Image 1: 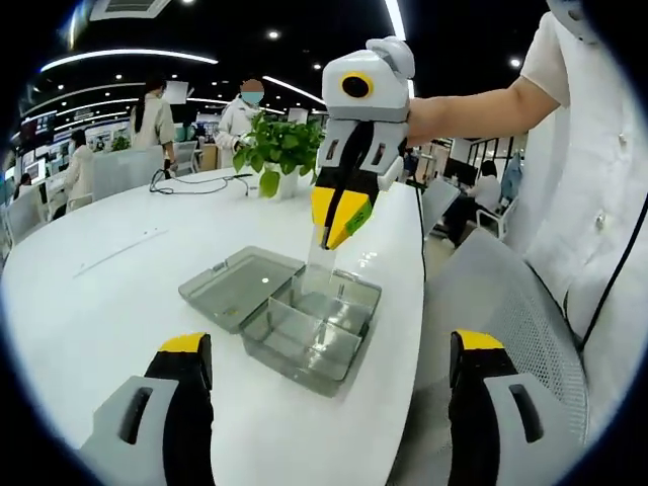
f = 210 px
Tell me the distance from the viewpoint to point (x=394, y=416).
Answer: ~156 millimetres
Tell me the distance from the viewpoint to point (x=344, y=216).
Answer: ~157 millimetres
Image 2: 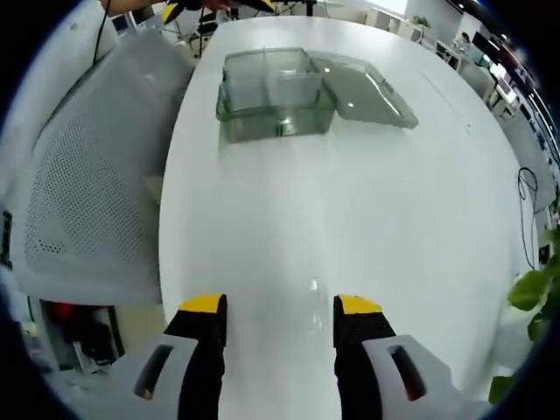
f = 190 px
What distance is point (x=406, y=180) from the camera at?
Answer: ~170 millimetres
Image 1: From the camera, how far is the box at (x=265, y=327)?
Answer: ~232 millimetres
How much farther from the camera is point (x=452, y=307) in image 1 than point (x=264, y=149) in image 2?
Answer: 94 millimetres
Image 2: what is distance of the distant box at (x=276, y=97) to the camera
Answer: ~184 millimetres
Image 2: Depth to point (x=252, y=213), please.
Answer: ~160 millimetres
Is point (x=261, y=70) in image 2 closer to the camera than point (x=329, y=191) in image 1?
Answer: no
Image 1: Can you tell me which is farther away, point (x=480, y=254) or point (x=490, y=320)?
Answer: point (x=480, y=254)
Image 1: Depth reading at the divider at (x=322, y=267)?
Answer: ~174 millimetres
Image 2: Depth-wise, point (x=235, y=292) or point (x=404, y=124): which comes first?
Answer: point (x=235, y=292)
